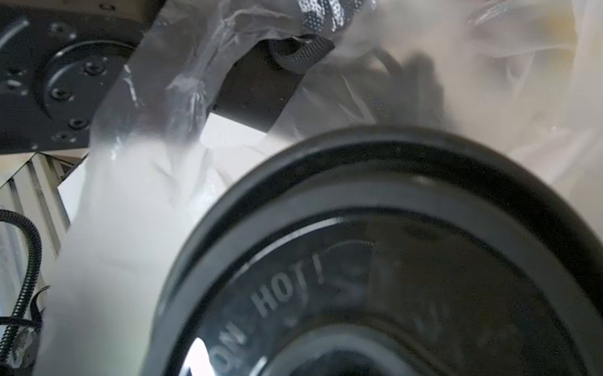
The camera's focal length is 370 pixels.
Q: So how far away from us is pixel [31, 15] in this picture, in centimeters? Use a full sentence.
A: In camera coordinates, pixel [31, 15] has a depth of 14.1 centimeters.
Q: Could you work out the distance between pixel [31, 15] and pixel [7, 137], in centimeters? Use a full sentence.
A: Measured in 3D, the distance from pixel [31, 15] to pixel [7, 137] is 4.5 centimeters.
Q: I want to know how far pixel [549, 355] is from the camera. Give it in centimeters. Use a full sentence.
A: From where the picture was taken, pixel [549, 355] is about 5.2 centimeters away.
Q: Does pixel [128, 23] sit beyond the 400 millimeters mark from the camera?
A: no
